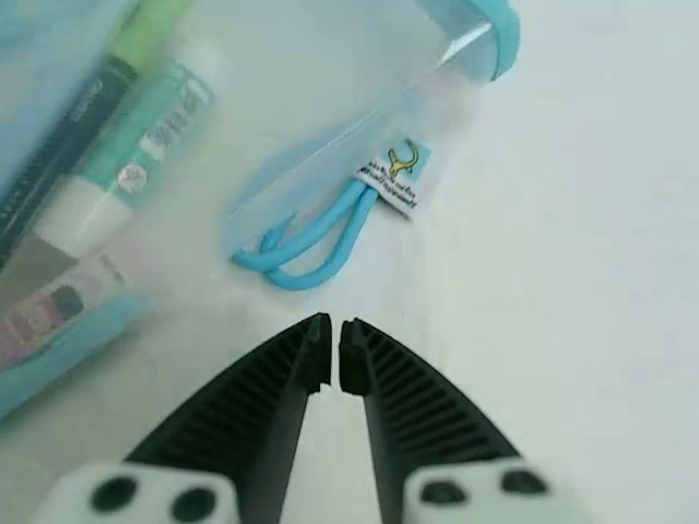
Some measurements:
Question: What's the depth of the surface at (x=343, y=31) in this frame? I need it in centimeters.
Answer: 19 cm

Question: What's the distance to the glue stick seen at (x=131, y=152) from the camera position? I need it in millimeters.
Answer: 168 mm

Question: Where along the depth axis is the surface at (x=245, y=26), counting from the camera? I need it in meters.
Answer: 0.19 m

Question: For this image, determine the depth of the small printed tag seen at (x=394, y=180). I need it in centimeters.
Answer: 18 cm

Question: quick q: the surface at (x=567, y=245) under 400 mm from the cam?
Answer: yes

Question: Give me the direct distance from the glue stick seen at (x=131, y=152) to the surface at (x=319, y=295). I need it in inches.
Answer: 3 in

